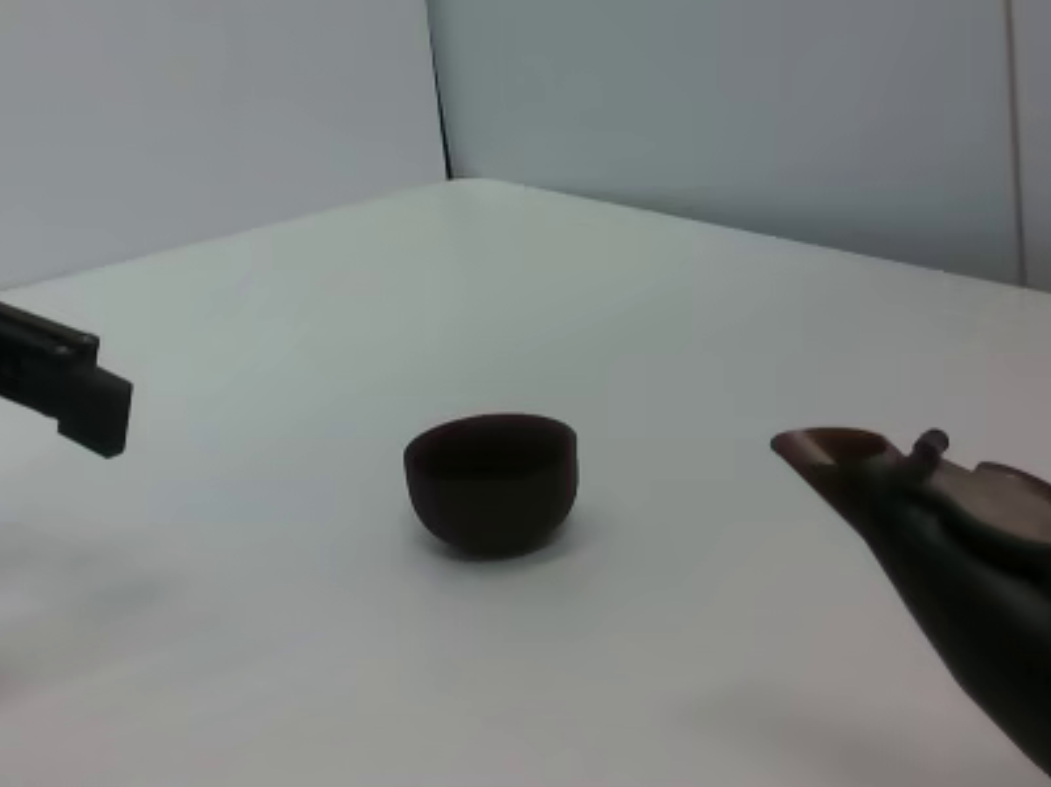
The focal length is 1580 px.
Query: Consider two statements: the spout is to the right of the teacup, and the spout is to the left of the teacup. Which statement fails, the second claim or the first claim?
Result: The second claim.
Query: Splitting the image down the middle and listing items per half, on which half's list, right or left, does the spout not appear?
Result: Left.
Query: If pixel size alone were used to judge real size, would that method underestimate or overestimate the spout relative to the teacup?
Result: Overestimate.
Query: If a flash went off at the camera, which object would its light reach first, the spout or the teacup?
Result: The spout.
